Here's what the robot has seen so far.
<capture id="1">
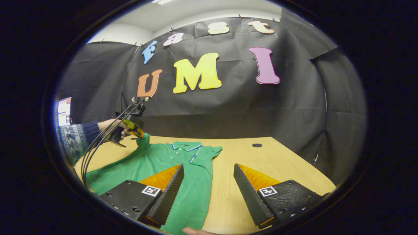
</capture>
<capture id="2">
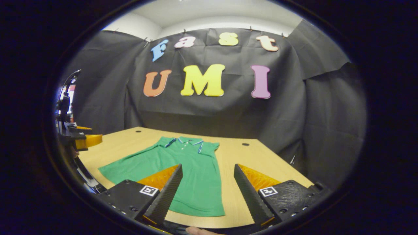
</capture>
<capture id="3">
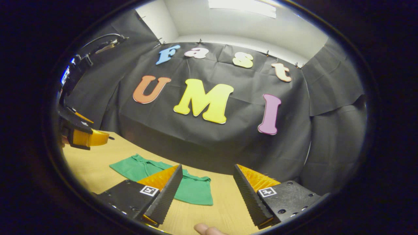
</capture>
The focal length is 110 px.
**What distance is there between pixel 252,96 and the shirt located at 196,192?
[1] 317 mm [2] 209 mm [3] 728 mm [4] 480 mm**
3

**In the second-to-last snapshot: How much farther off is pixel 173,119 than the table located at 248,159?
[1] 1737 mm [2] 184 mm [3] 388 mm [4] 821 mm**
3

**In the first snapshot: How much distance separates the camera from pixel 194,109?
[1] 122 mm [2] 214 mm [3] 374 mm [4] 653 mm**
4

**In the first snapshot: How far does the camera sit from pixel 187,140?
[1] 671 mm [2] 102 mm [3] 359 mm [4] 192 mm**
1

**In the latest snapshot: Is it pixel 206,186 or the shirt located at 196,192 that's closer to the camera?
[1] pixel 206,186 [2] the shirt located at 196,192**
2

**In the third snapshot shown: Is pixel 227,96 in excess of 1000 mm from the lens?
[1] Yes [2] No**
2

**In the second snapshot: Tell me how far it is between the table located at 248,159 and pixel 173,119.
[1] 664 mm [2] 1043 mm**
1

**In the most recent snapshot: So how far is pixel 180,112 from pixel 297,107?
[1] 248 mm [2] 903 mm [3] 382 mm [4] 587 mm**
2

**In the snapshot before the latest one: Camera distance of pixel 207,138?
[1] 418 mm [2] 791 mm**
2

